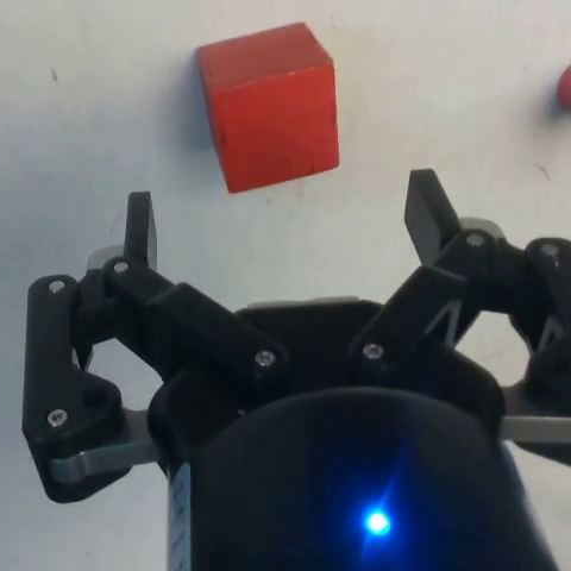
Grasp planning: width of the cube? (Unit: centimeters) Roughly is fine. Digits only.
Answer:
5
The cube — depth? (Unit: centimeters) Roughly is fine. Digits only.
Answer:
29
